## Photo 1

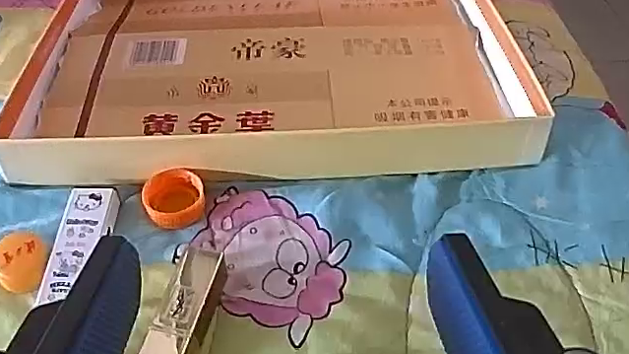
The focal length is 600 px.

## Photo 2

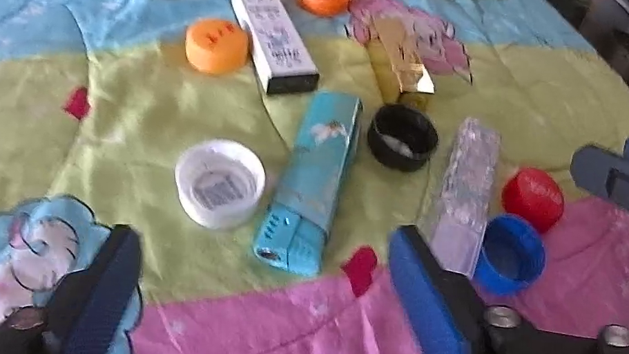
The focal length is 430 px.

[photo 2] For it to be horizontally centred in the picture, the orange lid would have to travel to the right.
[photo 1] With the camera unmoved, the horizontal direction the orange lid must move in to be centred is right.
